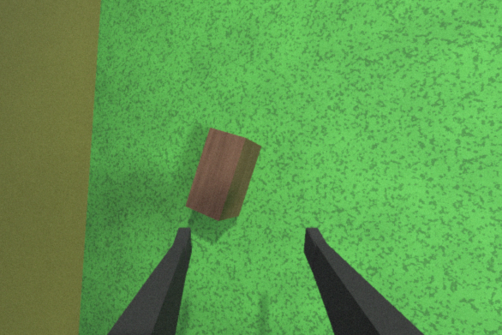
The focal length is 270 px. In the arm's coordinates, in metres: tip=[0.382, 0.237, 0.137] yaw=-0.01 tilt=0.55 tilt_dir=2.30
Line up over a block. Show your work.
Block: at (223, 175)
Where the gripper would land: (290, 216)
Error right in the image ≈ -0.053 m
Error up in the image ≈ 0.041 m
Image right, in the arm's axes = (cos(yaw), sin(yaw)) = (cos(-0.01), sin(-0.01)) = (1.000, -0.010)
Image up, in the arm's axes = (-sin(yaw), cos(yaw)) = (0.010, 1.000)
Move = error right * image right + error up * image up = -0.053 * (1.000, -0.010) + 0.041 * (0.010, 1.000) = (-0.053, 0.042) m
Target = tip + move = (0.382, 0.237) + (-0.053, 0.042) = (0.329, 0.279) m
Distance to move = sqrt((-0.053)^2 + 0.042^2) = 0.068 m
Lined up to begin with (within 0.02 m)? 0.068 >= 0.02, so no
